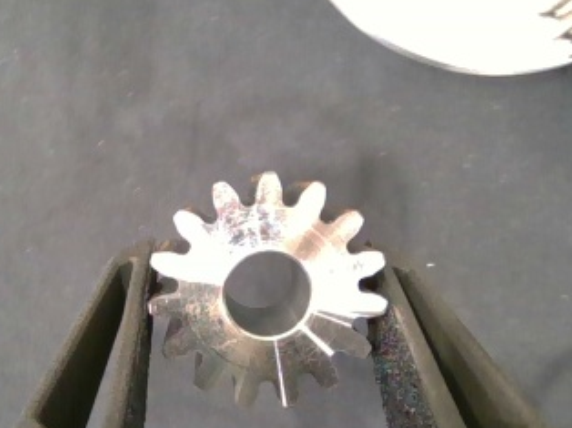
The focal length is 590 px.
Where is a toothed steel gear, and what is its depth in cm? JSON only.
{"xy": [274, 343], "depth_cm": 10.5}
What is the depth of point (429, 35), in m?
0.179
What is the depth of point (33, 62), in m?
0.195
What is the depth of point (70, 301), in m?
0.205
